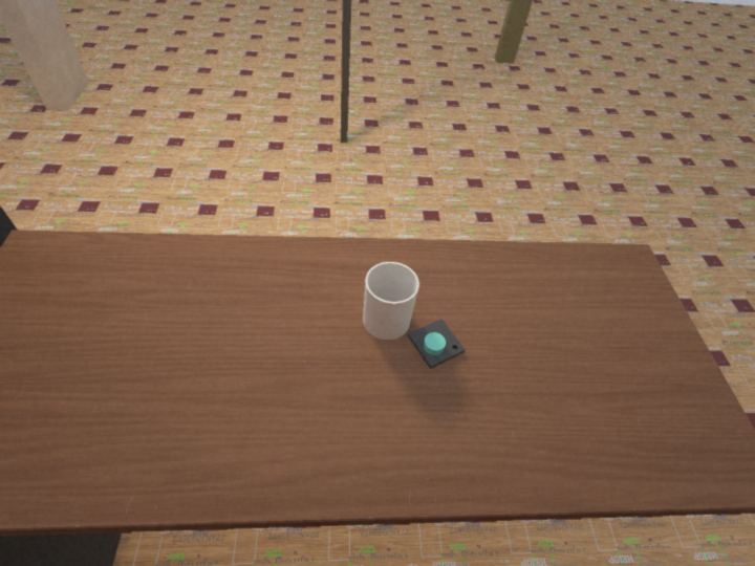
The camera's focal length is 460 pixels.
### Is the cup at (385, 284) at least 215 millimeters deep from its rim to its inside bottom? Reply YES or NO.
NO.

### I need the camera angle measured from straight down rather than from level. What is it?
~40°.

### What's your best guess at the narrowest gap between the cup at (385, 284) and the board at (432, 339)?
~7 millimeters.

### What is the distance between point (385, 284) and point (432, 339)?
~121 millimeters.

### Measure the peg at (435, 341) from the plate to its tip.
~14 millimeters.

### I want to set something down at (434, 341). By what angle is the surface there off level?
~0°.

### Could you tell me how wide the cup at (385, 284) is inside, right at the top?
~78 millimeters.

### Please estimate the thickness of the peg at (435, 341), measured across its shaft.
~34 millimeters.

